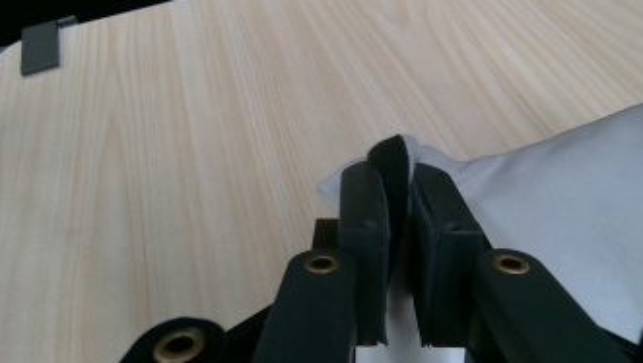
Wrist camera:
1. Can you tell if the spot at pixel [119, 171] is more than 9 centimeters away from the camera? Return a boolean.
true
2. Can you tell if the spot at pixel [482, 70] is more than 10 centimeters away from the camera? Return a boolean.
true
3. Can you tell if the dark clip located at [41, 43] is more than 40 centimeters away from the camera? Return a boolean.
false
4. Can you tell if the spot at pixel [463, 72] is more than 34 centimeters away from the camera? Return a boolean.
false
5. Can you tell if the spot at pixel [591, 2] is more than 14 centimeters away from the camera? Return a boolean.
true
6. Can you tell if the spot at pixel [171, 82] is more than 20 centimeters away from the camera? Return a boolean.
true
